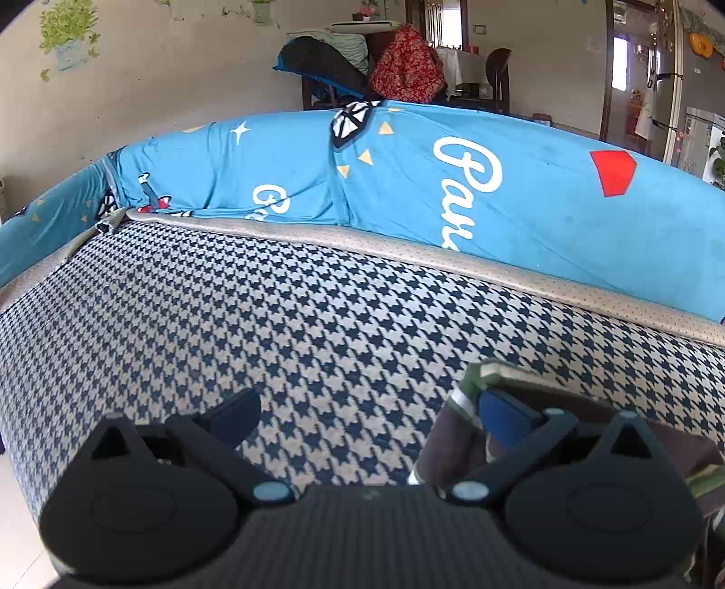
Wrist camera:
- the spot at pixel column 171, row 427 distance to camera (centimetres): 8
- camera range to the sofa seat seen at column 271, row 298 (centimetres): 37
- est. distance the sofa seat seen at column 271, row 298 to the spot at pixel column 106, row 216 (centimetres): 67
